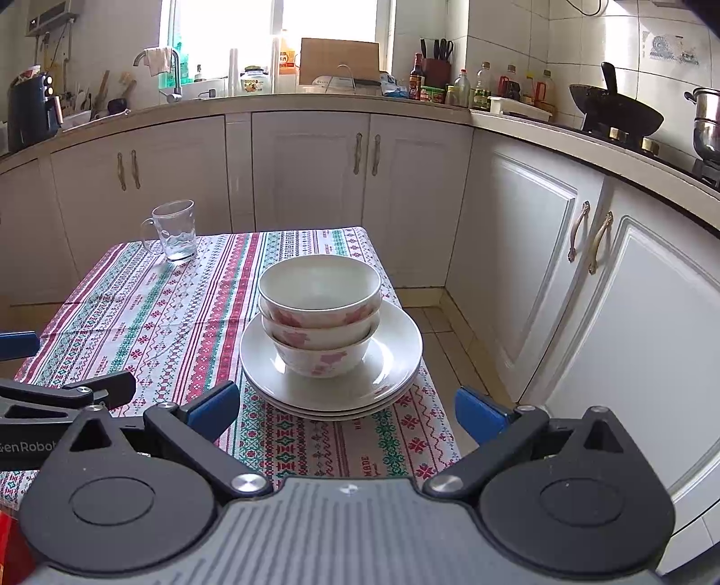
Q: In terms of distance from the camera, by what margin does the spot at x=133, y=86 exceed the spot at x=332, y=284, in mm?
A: 757 millimetres
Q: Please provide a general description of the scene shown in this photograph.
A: The photograph shows a kitchen with pale cabinets and a long countertop holding bottles, utensils and cookware beneath a bright window. In the foreground, a table with a patterned cloth holds stacked dishes and a transparent mug. Parts of a robotic gripper are visible at the bottom of the view.
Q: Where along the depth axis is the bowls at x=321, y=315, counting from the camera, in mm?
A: 259 millimetres
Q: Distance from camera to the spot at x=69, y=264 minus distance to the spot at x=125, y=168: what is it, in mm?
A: 152 millimetres
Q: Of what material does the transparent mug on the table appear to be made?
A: Clear glass
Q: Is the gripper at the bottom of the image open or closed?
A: The gripper is open.
